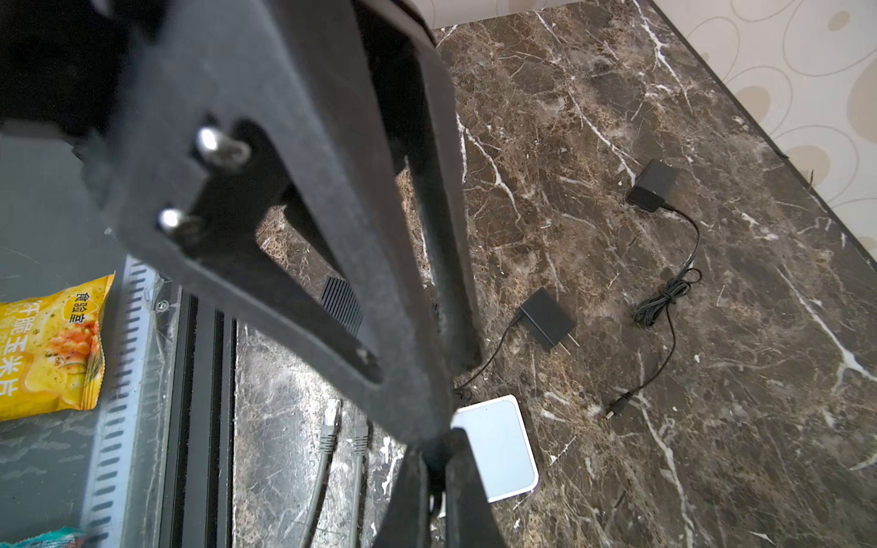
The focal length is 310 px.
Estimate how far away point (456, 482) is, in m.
0.072
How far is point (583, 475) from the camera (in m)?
0.275
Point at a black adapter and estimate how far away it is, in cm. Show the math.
Location: (650, 192)
Edges: (643, 208), (664, 164)
Size in pixels = sqrt((664 - 643)^2 + (208 - 164)^2) = 49 px
True size ≈ 5.6 cm
Distance = focal length * true size / size in pixels = 310 * 5.6 / 49 = 35.4 cm
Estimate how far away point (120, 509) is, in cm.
27.0
